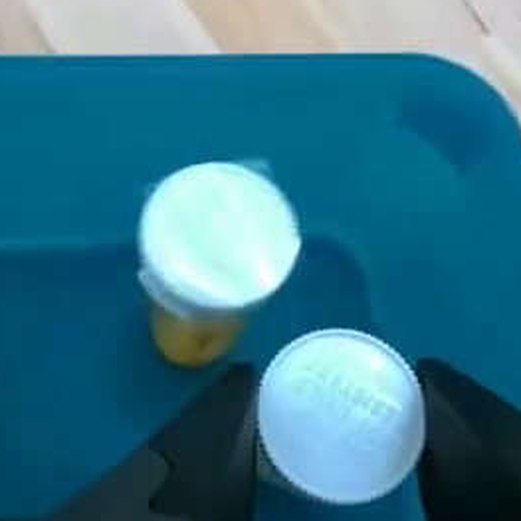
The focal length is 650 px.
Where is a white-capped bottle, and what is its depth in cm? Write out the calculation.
Position in the image: (341, 415)
Endpoints: (340, 329), (340, 504)
Span in the image = 504 − 329 = 175 px
Physical span ≈ 2.6 cm
Depth = focal length × physical span ÷ span in the image = 650 × 2.6 ÷ 175 = 9.7 cm
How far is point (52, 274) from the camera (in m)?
0.168
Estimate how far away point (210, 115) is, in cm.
13.5
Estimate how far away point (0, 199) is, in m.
0.151
